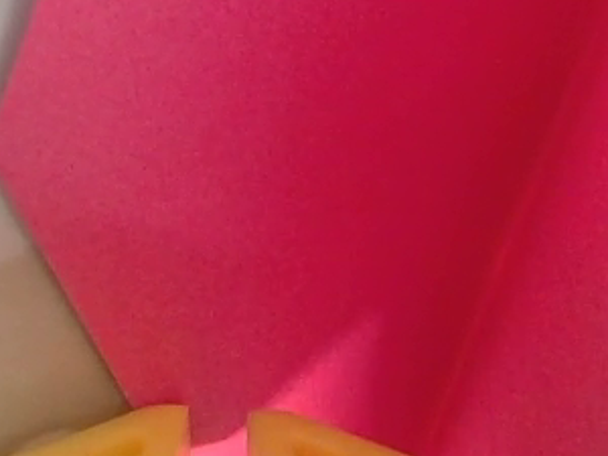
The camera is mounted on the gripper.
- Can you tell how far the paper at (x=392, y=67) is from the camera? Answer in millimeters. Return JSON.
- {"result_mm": 89}
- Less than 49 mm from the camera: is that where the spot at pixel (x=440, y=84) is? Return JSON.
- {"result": false}
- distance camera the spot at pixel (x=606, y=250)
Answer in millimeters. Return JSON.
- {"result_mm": 88}
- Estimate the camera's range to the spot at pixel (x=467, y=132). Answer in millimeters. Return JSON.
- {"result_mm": 98}
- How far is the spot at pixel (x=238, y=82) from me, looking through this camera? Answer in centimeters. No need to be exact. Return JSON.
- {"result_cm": 8}
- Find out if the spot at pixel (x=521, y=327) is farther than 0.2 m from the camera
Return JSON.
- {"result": false}
